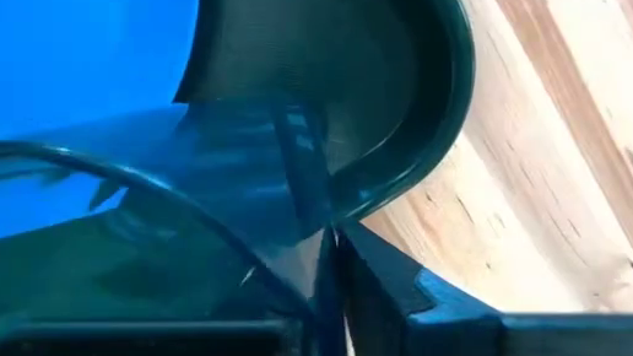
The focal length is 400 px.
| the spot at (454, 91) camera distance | 18 cm |
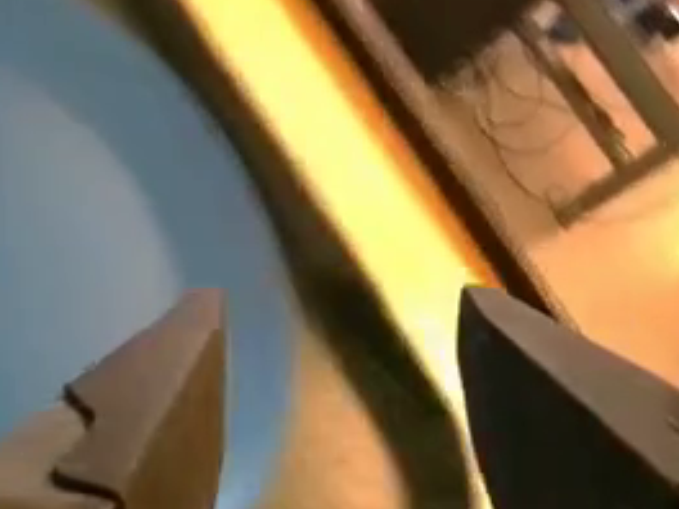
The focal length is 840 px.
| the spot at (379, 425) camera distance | 37 cm |
